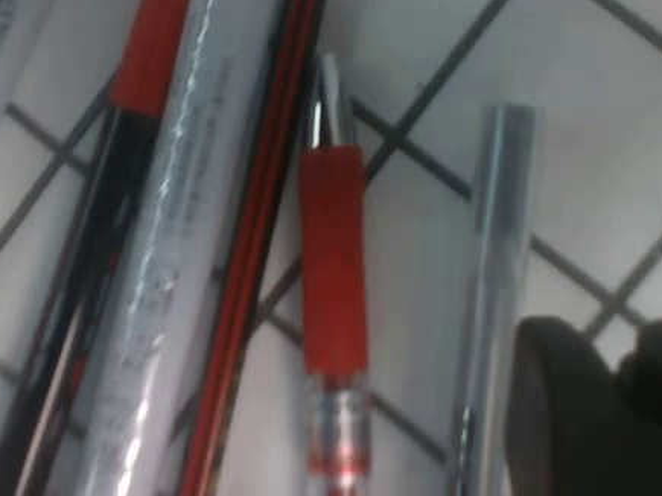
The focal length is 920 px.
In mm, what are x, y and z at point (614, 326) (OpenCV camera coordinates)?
(52, 14, 173)

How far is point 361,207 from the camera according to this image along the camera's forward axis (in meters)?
0.167

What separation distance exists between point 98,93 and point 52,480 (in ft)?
0.249

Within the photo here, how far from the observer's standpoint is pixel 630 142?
0.561 ft

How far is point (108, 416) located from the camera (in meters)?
0.170

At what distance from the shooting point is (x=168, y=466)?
0.178 metres

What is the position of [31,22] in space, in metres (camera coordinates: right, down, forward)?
(-0.057, -0.043, 0.170)

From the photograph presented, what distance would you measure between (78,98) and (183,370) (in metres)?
0.058

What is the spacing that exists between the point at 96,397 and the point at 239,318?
0.100ft

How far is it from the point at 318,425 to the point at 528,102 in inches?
2.80

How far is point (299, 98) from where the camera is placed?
0.559 feet

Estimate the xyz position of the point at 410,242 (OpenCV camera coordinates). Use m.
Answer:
(0.015, -0.001, 0.174)

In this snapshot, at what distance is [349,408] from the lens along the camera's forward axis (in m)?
0.168

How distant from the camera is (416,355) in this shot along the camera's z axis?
0.574ft

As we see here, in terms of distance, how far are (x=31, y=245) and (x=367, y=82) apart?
73 millimetres

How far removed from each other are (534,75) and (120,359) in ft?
0.304

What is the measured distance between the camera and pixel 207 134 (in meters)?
0.165

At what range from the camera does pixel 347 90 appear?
17.3 cm
